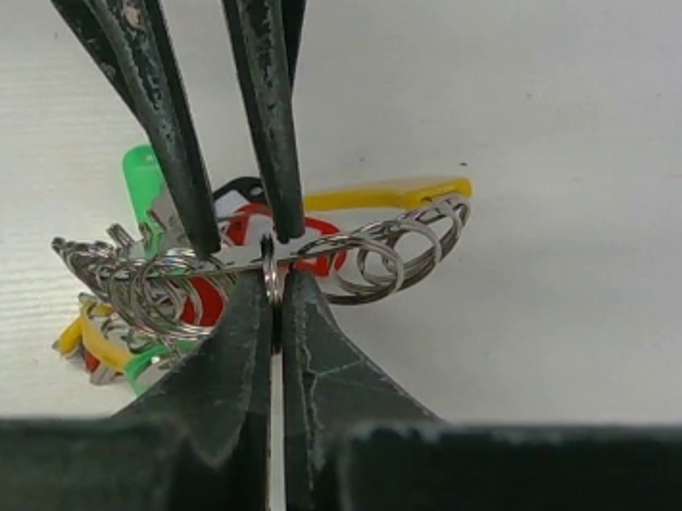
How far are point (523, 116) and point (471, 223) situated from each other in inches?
2.23

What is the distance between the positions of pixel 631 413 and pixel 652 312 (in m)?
0.041

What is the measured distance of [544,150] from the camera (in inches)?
12.65

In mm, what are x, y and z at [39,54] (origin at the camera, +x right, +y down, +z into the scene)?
(-134, -89, 320)

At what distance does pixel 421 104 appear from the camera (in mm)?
324

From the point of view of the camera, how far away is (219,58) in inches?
12.83

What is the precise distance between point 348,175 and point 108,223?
0.100 metres

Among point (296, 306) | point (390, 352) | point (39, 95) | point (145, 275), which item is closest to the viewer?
point (296, 306)

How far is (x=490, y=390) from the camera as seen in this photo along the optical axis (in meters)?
0.289

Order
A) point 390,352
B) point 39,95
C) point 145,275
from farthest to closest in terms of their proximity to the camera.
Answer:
point 39,95 > point 390,352 > point 145,275

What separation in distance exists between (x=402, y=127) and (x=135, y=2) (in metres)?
0.217

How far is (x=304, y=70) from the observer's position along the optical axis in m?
0.326

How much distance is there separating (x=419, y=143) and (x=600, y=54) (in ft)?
0.314

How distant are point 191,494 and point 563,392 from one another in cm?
26.7

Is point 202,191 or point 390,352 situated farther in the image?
point 390,352

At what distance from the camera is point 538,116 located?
326 millimetres

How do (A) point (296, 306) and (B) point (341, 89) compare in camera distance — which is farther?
(B) point (341, 89)

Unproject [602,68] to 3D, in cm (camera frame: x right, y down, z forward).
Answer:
(11.6, -8.4, 33.6)

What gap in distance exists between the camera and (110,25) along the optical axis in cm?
11.3

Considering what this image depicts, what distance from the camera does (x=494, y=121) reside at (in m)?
0.324

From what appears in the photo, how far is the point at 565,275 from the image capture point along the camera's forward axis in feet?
1.000

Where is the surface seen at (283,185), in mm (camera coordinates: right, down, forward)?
(-10, -12, 127)

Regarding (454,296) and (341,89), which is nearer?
(454,296)
